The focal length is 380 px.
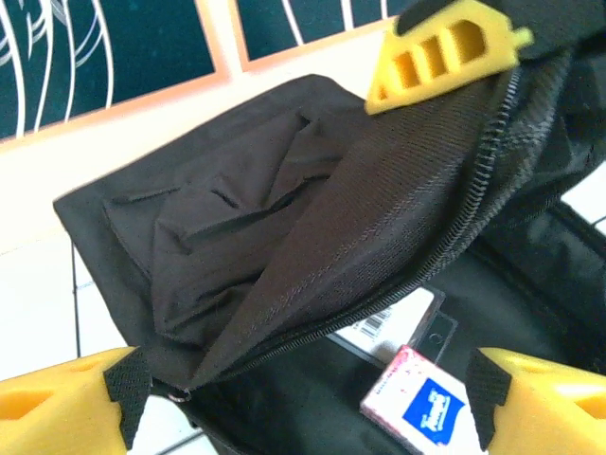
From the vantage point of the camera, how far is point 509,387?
0.077 meters

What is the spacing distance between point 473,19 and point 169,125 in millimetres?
436

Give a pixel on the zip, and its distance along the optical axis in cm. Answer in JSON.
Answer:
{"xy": [478, 190], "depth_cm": 9.6}

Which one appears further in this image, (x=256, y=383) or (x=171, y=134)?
(x=171, y=134)

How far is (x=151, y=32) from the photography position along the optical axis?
1.308 feet

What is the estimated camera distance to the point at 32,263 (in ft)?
1.412

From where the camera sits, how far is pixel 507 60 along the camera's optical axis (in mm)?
87

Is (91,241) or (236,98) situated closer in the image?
(91,241)

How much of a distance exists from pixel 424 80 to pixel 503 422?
9.2 centimetres

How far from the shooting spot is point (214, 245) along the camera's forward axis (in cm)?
25.3

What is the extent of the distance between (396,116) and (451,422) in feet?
0.649

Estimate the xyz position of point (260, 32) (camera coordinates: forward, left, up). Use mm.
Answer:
(447, 48, 236)

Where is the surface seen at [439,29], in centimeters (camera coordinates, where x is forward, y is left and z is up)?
(9.9, -3.7, 5.3)

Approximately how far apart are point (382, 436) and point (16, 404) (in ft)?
0.788

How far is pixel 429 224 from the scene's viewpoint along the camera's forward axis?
0.362ft

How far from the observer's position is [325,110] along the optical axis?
36.7 centimetres

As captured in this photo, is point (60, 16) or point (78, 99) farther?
point (78, 99)

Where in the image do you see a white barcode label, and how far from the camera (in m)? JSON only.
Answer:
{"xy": [383, 322], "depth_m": 0.308}

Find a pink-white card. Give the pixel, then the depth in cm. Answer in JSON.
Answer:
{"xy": [417, 403], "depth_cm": 24.0}

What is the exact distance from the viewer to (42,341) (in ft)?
1.177
